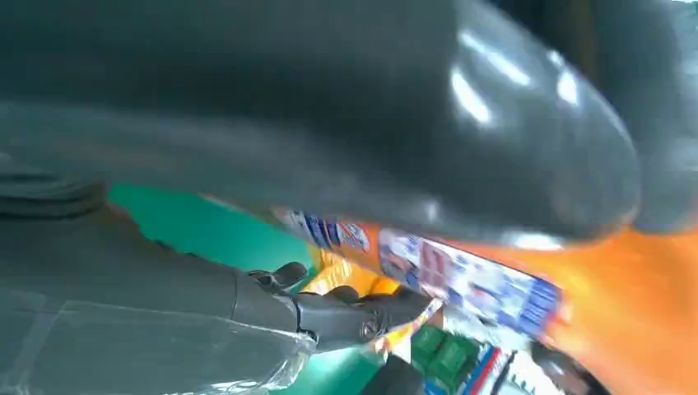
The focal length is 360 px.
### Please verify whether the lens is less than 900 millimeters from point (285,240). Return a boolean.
true

